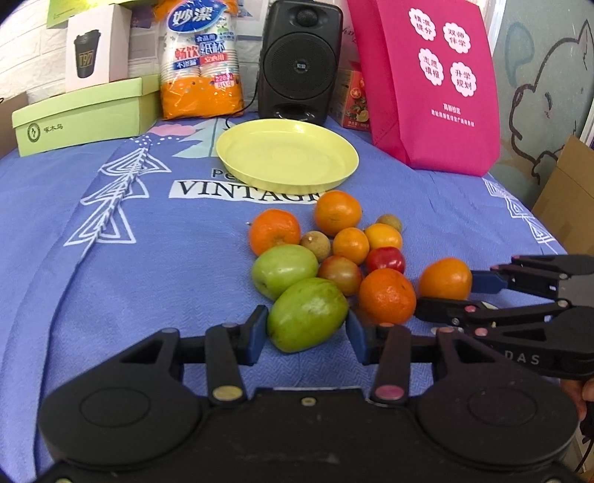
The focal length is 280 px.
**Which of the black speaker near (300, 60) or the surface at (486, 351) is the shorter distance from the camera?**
The surface at (486, 351).

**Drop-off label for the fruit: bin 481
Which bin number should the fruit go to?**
Bin 481

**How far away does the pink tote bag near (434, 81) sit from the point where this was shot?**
40.5cm.

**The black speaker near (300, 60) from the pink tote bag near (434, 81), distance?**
24.6cm.

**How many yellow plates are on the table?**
There is one yellow plate.

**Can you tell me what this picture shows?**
Black grippers reach toward a pile of oranges and other fruit on a blue tablecloth, with a yellow plate, a speaker, a pink bag and boxes behind.

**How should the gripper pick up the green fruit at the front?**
Gently, from both sides, without squeezing hard.

